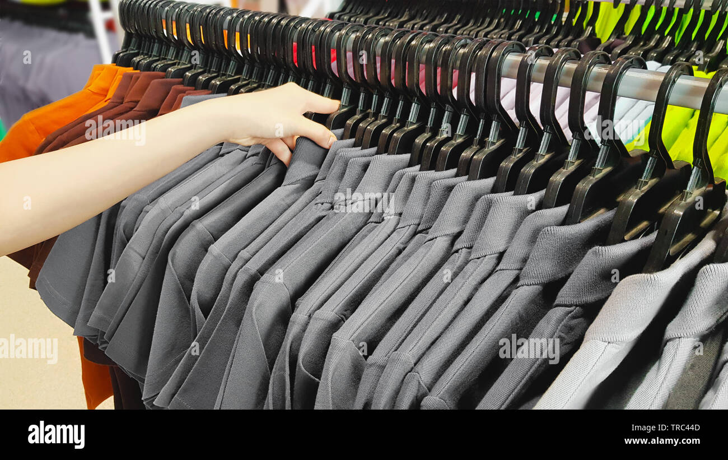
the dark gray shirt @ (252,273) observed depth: 77.0 cm.
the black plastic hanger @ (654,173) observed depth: 67.5 cm.
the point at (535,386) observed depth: 61.8 cm.
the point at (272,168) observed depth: 89.6 cm.
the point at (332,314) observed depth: 70.5 cm.
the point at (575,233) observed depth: 64.4 cm.
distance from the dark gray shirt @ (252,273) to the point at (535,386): 31.8 cm.
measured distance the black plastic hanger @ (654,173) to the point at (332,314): 33.1 cm.
